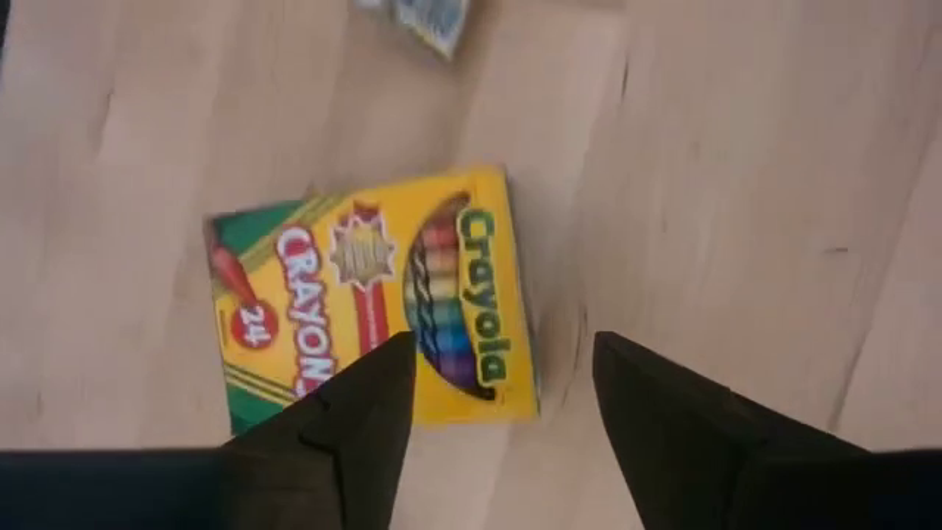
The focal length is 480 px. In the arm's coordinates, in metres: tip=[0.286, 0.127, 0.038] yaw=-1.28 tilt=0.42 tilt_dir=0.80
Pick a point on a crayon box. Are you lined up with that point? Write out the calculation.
Crayon box: pixel (370, 299)
Spot straight below the gripper: (523, 335)
Error right in the picture ≈ -0.045 m
Error up in the picture ≈ 0.009 m
Picture right, in the arm's axes = (cos(yaw), sin(yaw)) = (cos(-1.28), sin(-1.28)) = (0.287, -0.958)
Picture up, in the arm's axes = (-sin(yaw), cos(yaw)) = (0.958, 0.287)
Move = error right · picture right + error up · picture up = -0.045 · (0.287, -0.958) + 0.009 · (0.958, 0.287) = (-0.004, 0.046) m
Goal = tip + move = (0.286, 0.127) + (-0.004, 0.046) = (0.282, 0.173) m
Length of the move = √((-0.004)² + 0.046²) = 0.046 m
Lined up (within 0.02 m)? 0.046 ≥ 0.02, so no
